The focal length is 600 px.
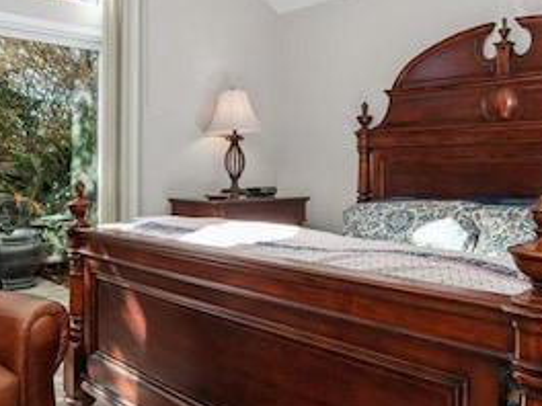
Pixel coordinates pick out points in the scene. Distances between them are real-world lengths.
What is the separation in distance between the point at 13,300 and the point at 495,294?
1587mm

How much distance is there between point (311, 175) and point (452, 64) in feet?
4.47

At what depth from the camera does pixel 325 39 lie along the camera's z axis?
4.50m

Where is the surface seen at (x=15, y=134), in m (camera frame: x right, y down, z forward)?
(-1.55, -0.42, 3.43)

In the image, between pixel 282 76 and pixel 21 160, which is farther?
pixel 282 76

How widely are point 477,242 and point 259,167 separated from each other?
2026mm

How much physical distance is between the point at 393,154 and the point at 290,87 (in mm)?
1134

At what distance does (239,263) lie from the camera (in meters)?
1.91

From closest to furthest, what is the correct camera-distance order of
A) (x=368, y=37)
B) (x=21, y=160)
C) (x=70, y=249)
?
(x=70, y=249) < (x=21, y=160) < (x=368, y=37)

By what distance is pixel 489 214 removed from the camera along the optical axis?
10.2 ft

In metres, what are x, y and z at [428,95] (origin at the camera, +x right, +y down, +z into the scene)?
(0.97, -0.69, 3.86)

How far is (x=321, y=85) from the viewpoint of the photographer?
454 cm

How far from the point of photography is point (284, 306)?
5.85ft

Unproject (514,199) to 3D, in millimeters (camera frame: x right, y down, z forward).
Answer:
(1314, -29, 3435)

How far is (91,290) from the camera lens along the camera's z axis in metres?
2.67

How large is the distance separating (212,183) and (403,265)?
284 cm

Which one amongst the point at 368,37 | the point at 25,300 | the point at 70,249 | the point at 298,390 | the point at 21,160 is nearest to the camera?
the point at 298,390

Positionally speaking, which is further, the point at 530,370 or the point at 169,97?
the point at 169,97

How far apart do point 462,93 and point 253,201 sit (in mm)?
1465

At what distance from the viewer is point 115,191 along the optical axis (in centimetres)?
378

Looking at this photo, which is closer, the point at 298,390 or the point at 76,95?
the point at 298,390

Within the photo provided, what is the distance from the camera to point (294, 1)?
4604 millimetres

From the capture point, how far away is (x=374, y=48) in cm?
421
